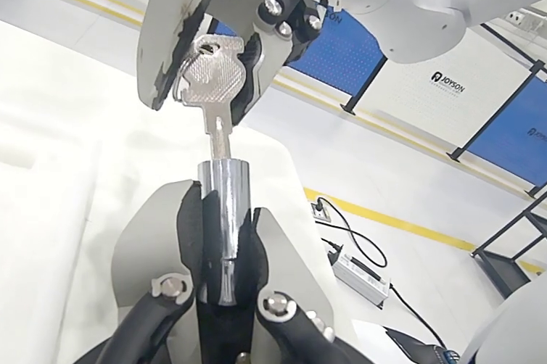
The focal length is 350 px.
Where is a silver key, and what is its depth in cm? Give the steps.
Pixel: (213, 75)
Edge pixels: (174, 88), (232, 99)
Size in the image = sqrt((232 - 174)**2 + (99 - 88)**2) = 59 px
Real size ~ 2.2 cm
Depth = focal length * real size / size in the image = 350 * 2.2 / 59 = 13.1 cm
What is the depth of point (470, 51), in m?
2.888
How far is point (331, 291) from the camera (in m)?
0.406
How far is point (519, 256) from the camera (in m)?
2.342
